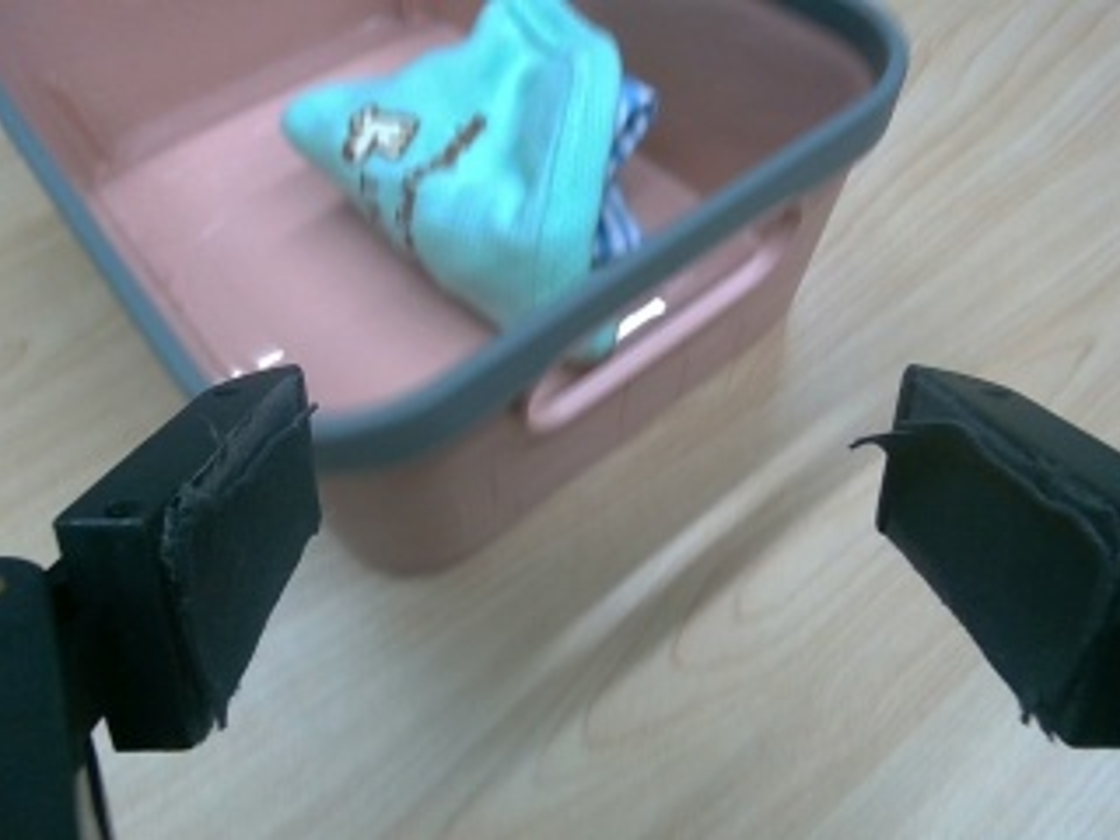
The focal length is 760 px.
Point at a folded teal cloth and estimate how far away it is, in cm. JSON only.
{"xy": [505, 159], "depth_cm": 23.0}
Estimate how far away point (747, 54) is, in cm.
23.4
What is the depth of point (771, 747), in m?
0.185
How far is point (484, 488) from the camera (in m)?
0.186
